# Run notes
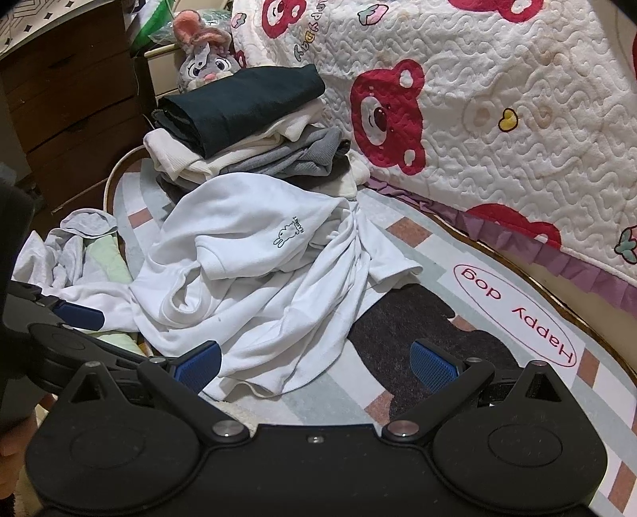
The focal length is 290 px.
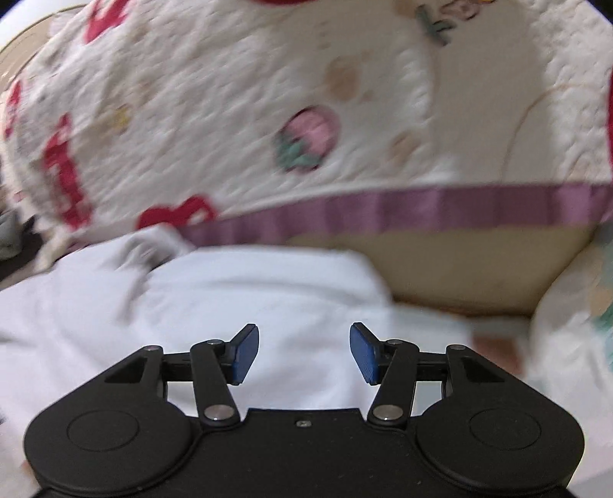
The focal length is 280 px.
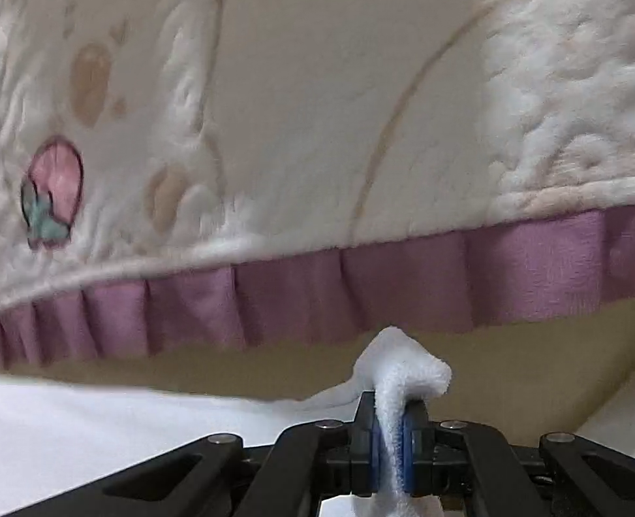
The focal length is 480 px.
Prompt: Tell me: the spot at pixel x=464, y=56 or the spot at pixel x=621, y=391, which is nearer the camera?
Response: the spot at pixel x=464, y=56

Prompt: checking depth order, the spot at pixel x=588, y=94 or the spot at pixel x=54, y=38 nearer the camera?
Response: the spot at pixel x=588, y=94

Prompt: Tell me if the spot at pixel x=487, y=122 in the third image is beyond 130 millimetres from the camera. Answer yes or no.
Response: yes

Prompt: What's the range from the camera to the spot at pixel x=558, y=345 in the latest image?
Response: 249 millimetres

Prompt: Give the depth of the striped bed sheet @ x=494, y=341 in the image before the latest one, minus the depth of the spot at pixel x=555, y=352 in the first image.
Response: -65 millimetres

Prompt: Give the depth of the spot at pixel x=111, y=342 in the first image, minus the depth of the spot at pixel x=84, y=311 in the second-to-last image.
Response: 50 millimetres

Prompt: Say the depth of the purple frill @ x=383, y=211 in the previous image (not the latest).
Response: 288 millimetres

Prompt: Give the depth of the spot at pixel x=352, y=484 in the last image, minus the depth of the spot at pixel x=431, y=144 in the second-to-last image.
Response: -148 millimetres

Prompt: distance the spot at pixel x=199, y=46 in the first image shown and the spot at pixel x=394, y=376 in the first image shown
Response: 964 millimetres

